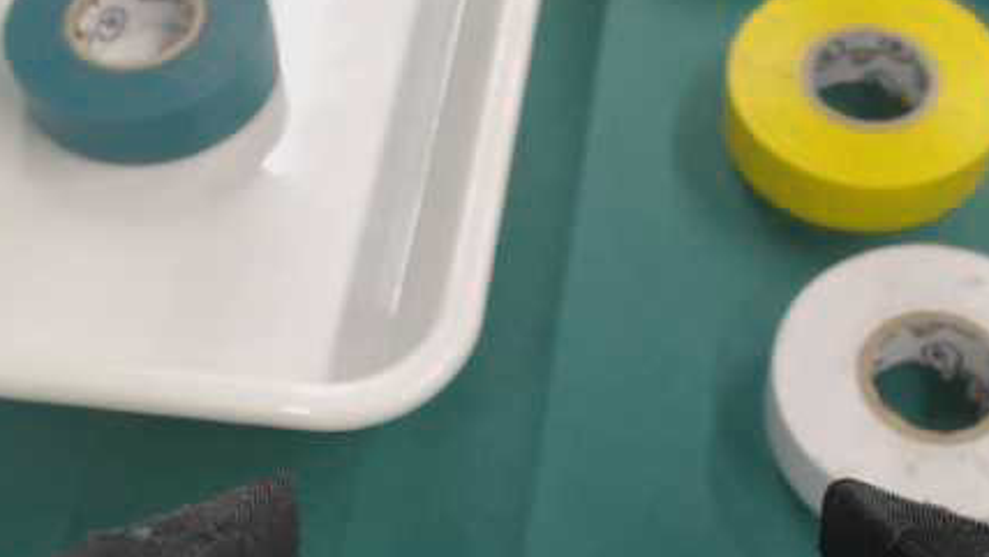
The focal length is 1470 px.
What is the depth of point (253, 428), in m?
0.362
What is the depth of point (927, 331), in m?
0.356
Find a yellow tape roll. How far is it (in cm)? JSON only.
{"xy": [869, 84], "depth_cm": 41.0}
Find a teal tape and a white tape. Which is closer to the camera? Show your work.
Teal tape: at (139, 38), depth ≈ 41.1 cm
White tape: at (950, 310), depth ≈ 35.5 cm
Comparison: 35.5 < 41.1
Closer to the camera: white tape
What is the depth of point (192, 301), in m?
0.380
